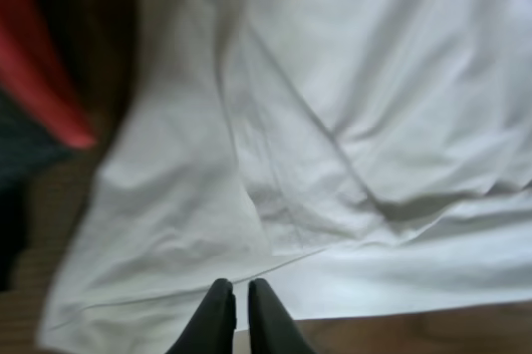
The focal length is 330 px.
Am I, at my fingertips, closer than 11 centimetres to the white cloth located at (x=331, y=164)? (Y/N) N.
